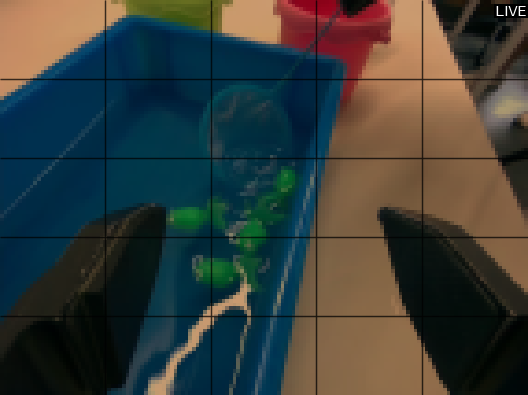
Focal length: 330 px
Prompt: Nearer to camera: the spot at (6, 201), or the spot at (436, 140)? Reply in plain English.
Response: Between the spot at (6, 201) and the spot at (436, 140), the one more in the foreground is the spot at (6, 201).

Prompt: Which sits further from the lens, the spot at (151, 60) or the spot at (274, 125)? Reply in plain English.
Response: Comparing the spot at (274, 125) with the spot at (151, 60), the object at greater depth is the spot at (151, 60).

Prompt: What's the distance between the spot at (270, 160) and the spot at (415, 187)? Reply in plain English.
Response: The distance from the spot at (270, 160) to the spot at (415, 187) is 13 cm.

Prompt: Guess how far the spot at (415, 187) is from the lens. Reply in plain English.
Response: Seen from the camera, the spot at (415, 187) lies at a depth of 27 cm.

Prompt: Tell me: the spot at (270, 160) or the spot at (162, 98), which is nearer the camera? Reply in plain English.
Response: Between the spot at (270, 160) and the spot at (162, 98), the one more in the foreground is the spot at (270, 160).

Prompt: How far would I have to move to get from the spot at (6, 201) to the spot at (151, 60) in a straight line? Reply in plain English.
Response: The Euclidean distance from the spot at (6, 201) to the spot at (151, 60) measures 16 cm.

